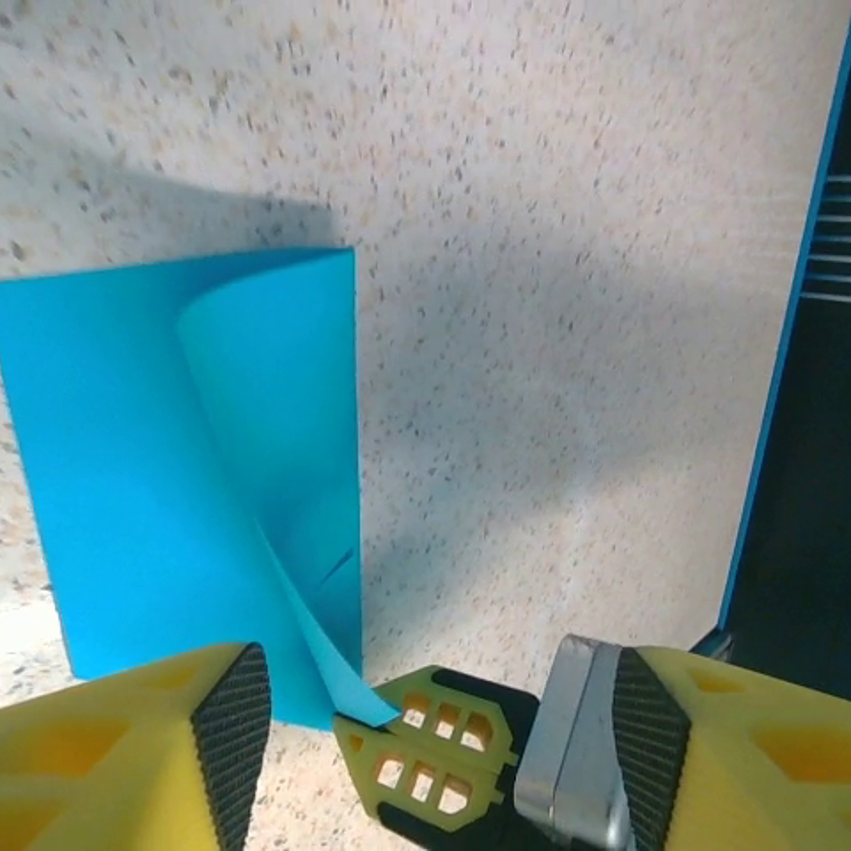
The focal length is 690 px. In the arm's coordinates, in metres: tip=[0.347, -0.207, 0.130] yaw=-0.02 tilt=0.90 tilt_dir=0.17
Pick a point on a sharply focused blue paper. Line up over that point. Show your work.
Sharply focused blue paper: at (179, 390)
Spot straight below the gripper: (59, 468)
Gap right in the picture ~ 0.033 m
Gap up in the picture ~ 0.013 m
Picture right, in the arm's axes = (cos(yaw), sin(yaw)) = (cos(-0.02), sin(-0.02)) = (1.000, -0.020)
Picture up, in the arm's axes = (-sin(yaw), cos(yaw)) = (0.020, 1.000)
Move = gap right * picture right + gap up * picture up = 0.033 * (1.000, -0.020) + 0.013 * (0.020, 1.000) = (0.033, 0.012) m
Goal = tip + move = (0.347, -0.207) + (0.033, 0.012) = (0.380, -0.195) m
Distance to move = sqrt(0.033**2 + 0.012**2) = 0.035 m
Lined up before the move (within 0.02 m)? 0.035 >= 0.02, so no
